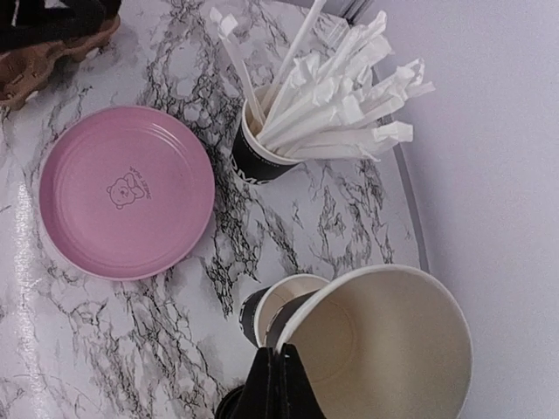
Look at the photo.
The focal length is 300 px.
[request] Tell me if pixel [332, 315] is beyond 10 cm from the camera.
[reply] Yes.
